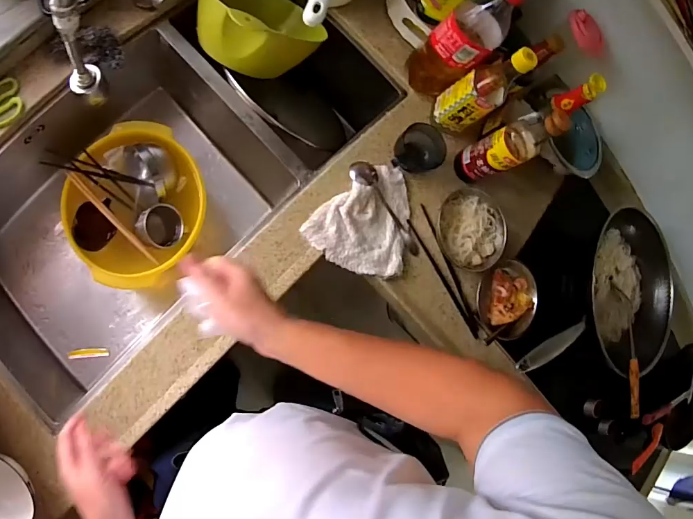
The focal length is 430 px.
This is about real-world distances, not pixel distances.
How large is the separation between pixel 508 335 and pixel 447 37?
1.649 feet

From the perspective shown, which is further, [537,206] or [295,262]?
[537,206]

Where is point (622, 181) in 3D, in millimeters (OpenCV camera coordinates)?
(650, -168, 836)

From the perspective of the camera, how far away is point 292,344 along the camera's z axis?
16.22 inches

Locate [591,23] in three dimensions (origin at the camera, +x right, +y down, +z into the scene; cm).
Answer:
(44.6, -41.3, 58.5)

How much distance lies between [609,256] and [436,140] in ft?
1.373

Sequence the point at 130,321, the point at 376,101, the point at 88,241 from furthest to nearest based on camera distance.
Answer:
the point at 376,101
the point at 130,321
the point at 88,241

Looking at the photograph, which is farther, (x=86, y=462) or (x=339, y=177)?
(x=339, y=177)

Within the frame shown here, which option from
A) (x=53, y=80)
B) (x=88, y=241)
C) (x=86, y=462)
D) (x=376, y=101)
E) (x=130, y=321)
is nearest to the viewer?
(x=86, y=462)

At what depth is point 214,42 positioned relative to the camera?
57.7cm

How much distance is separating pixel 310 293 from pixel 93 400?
0.768 metres

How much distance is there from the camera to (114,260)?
2.117ft

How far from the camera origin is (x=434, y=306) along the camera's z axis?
0.688 metres

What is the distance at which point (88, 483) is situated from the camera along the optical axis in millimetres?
339

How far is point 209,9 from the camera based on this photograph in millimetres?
541

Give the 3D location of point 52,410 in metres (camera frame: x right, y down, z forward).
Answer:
(-0.470, 0.256, 0.539)

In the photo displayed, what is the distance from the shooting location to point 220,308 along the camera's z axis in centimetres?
41.7

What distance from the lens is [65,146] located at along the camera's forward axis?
2.050 ft

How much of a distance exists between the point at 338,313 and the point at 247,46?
0.810m

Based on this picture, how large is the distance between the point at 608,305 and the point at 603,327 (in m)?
0.044

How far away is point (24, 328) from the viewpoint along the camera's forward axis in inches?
24.92

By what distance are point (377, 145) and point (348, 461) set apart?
1.621ft

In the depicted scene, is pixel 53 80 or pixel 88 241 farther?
pixel 88 241
